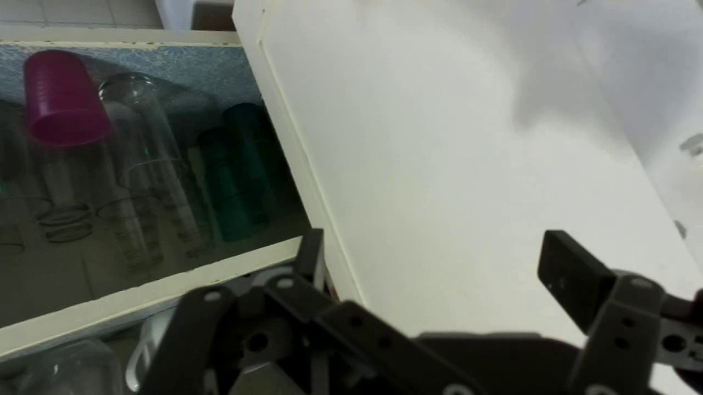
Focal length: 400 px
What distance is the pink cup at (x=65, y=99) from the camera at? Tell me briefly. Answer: Measured from the camera, the pink cup at (x=65, y=99) is 420 millimetres away.
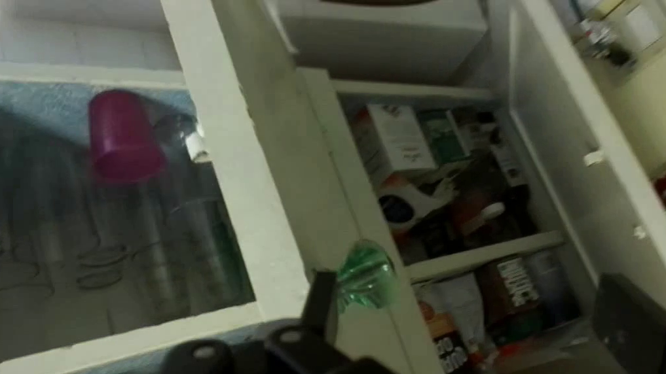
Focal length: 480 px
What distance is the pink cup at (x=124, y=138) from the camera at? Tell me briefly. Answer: Measured from the camera, the pink cup at (x=124, y=138) is 515 millimetres away.
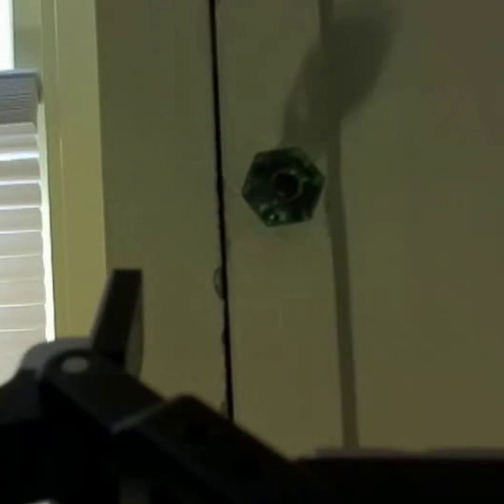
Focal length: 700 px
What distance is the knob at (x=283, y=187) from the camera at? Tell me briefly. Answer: Measured from the camera, the knob at (x=283, y=187) is 255 millimetres away.
